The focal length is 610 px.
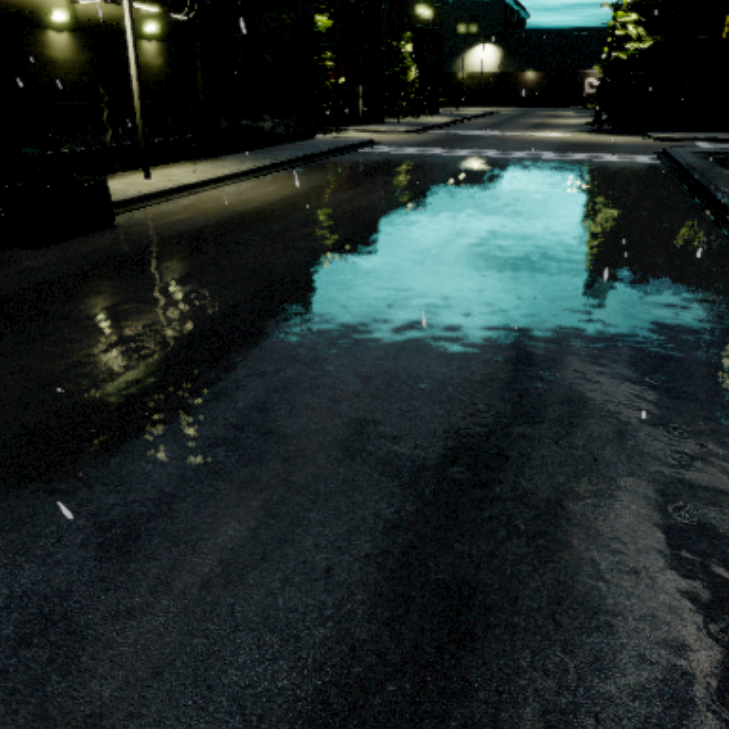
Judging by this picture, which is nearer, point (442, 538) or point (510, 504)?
point (442, 538)

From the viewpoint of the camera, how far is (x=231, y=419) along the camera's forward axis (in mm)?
6192

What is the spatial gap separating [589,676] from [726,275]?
9763 mm

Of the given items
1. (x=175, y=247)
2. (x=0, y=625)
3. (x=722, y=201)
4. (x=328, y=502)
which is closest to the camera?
(x=0, y=625)

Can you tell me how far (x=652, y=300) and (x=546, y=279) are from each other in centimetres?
174

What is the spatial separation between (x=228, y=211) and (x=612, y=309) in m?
10.7

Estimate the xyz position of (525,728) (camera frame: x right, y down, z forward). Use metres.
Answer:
(0.84, 1.92, 3.39)

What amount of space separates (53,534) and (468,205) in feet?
49.3

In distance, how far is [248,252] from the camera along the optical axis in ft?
40.1

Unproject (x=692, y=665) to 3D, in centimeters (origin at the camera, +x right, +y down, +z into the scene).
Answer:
(191, 175, 378)

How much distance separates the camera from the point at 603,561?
4.53 meters

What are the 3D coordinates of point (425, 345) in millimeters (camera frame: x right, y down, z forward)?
(778, -275, 8031)

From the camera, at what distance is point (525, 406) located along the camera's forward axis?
6.60 m

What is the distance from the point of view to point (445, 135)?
41.9 meters

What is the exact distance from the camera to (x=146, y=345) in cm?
785

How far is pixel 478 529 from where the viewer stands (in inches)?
189

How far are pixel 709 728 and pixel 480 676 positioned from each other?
3.90 feet

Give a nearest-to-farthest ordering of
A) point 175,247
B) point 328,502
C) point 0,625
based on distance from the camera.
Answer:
point 0,625 < point 328,502 < point 175,247

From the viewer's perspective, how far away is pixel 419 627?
12.9 feet

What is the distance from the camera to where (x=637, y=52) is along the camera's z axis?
1537 inches

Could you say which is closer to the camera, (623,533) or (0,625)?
(0,625)

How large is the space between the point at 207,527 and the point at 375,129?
140ft

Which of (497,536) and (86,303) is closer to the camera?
(497,536)
